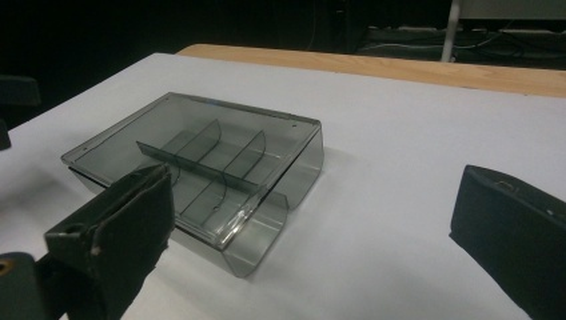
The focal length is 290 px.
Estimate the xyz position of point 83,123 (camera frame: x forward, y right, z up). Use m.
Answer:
(0.405, -0.280, 0.051)

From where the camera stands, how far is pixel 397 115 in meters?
0.291

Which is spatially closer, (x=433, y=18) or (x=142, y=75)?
(x=142, y=75)

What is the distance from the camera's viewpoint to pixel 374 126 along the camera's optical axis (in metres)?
0.285

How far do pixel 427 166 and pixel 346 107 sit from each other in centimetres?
11.4

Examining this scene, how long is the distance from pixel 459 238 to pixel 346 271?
109 mm

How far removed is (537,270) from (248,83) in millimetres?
378

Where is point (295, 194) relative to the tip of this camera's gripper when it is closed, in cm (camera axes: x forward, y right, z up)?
(10.5, 0.1, -1.9)

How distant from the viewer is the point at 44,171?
0.331 meters

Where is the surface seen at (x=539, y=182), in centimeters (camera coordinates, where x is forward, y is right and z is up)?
(20.4, 18.3, -1.6)

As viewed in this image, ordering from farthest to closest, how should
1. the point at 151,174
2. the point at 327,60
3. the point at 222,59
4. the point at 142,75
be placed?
the point at 222,59 → the point at 142,75 → the point at 327,60 → the point at 151,174

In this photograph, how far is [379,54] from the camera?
5.861 feet

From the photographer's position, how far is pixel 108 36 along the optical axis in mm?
763

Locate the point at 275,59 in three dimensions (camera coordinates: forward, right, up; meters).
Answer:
(0.500, -0.012, 0.173)

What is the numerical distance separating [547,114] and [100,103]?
0.553 meters

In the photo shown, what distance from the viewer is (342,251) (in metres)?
0.193

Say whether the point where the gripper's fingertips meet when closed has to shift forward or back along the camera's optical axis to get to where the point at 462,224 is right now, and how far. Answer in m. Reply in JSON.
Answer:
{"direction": "back", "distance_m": 0.029}

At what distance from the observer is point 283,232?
0.696ft

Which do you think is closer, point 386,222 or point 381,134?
point 386,222

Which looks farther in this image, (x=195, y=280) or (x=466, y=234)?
(x=195, y=280)

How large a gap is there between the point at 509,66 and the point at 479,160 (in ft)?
5.321

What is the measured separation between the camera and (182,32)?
3.536 feet

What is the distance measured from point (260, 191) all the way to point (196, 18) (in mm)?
1224

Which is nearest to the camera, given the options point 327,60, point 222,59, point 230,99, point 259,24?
point 230,99

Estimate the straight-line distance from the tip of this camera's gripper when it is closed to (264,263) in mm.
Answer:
107

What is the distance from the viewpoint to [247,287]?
186mm

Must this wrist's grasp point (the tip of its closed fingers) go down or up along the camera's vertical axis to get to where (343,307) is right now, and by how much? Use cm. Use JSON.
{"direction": "down", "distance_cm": 7.9}
